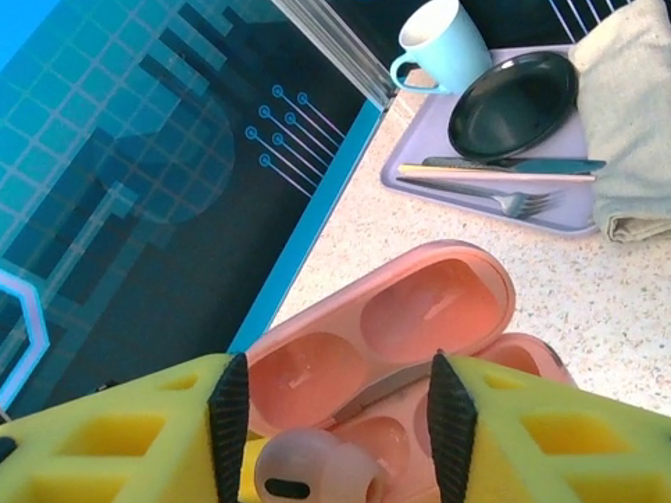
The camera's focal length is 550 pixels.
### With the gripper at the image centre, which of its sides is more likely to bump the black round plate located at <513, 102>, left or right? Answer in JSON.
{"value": "right"}

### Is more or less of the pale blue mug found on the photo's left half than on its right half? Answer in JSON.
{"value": "less"}

